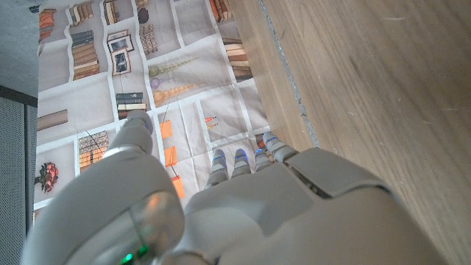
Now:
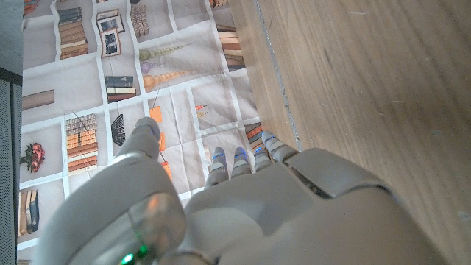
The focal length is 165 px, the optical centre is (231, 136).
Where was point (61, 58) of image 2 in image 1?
[74, 79]
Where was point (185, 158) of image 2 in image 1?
[196, 172]
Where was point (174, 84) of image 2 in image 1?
[183, 97]
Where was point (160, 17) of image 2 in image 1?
[168, 34]
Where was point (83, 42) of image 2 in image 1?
[95, 62]
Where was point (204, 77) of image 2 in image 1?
[212, 89]
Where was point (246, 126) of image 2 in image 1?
[256, 136]
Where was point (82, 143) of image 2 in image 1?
[94, 160]
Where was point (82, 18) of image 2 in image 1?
[93, 40]
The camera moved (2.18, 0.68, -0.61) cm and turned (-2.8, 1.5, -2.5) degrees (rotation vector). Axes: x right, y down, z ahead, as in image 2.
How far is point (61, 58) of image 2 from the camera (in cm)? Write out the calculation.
In image 1: (74, 79)
Lens distortion: small, but non-square pixels can throw off triangulation
Depth: about 61.9 cm
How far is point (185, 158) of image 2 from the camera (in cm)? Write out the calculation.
In image 1: (196, 172)
Lens distortion: small
Corrected for the turn = (196, 172) rotated by (2.8, -1.5, 2.5) degrees = (190, 162)
Disparity in x = 190 - 185 = 5 px, too small to triangulate
Depth: about 52.4 cm
